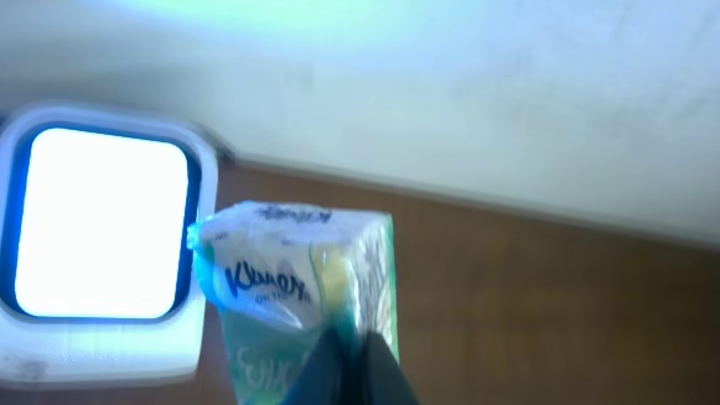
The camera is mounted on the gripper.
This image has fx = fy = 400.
- I want to know how far the point at 483,71 is from the camera. [cm]
- 22.6 cm
- I need to know which is nearer the camera, the point at 291,404 or the point at 356,183.
- the point at 291,404
- Is the point at 519,15 less than 10 cm from the camera? Return a boolean.
- false
- Between the point at 574,71 and the point at 324,374, what's closest to the camera?
- the point at 324,374
- Could you tell me how far apart the point at 519,15 and the point at 291,404 really are? [cm]
- 19.7 cm
